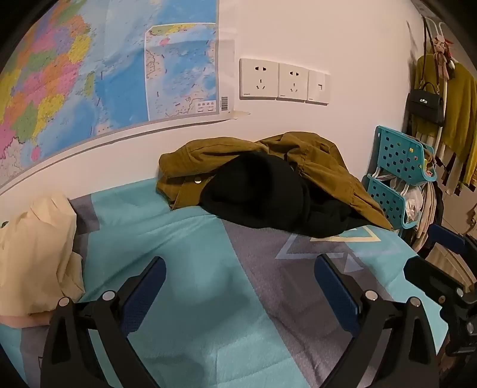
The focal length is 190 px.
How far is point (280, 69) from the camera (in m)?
0.319
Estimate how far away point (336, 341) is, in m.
0.123
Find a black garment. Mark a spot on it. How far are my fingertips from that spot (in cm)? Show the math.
Where the fingertips would meet: pixel (238, 253), depth ≈ 13.1 cm
Black garment: pixel (255, 190), depth ≈ 26.5 cm
Ahead = object depth − fingertip depth = 26.5 − 13.1 = 13.4 cm
Right of the fingertips ≈ 2.5 cm
Down from the fingertips ≈ -5.5 cm
Straight-line distance = √(ahead² + right² + down²) = √(13.4² + 2.5² + (-5.5)²) = 14.7 cm
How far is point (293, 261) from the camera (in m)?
0.218
